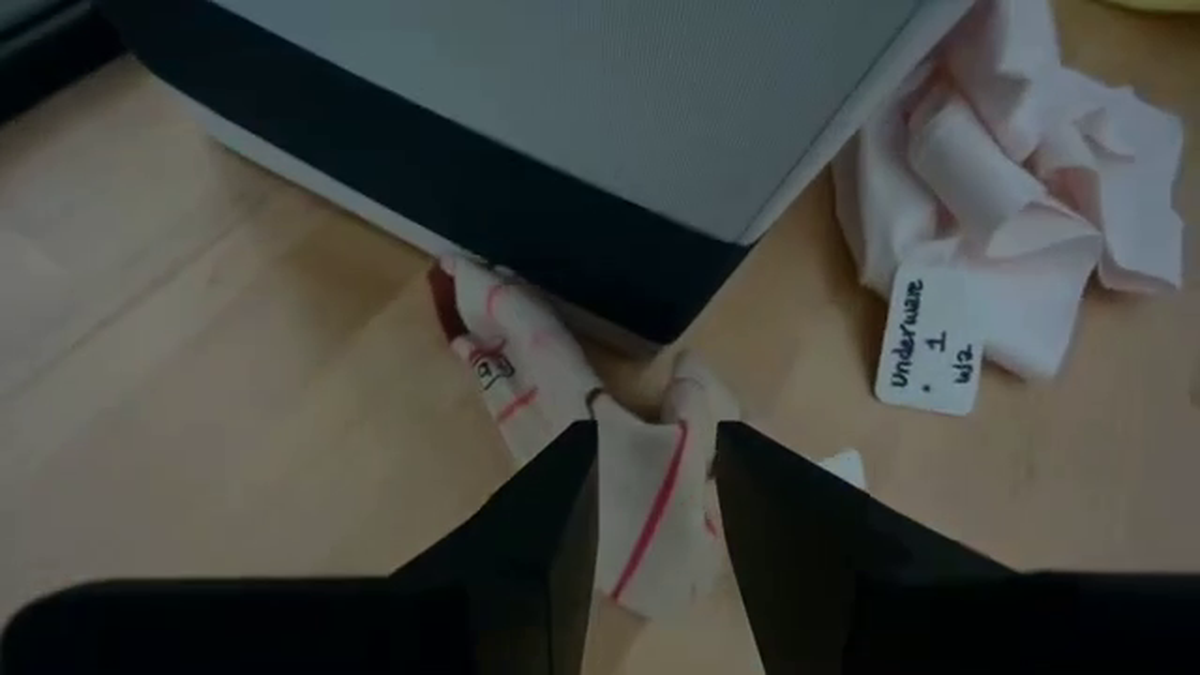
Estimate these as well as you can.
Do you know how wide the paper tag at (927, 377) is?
3.5 cm

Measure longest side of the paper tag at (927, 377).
5.2 cm

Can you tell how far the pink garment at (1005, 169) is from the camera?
21.8 cm

